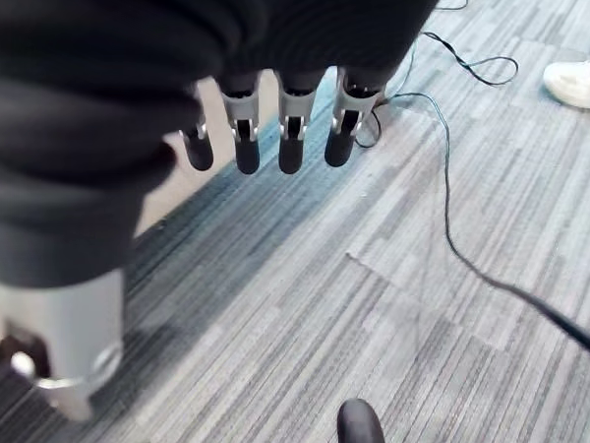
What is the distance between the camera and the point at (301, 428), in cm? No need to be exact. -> 47 cm from the camera.
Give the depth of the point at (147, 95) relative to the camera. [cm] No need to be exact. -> Maybe 8 cm.
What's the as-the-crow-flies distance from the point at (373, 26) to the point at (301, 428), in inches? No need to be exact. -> approx 21 in
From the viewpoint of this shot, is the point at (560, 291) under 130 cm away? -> Yep.
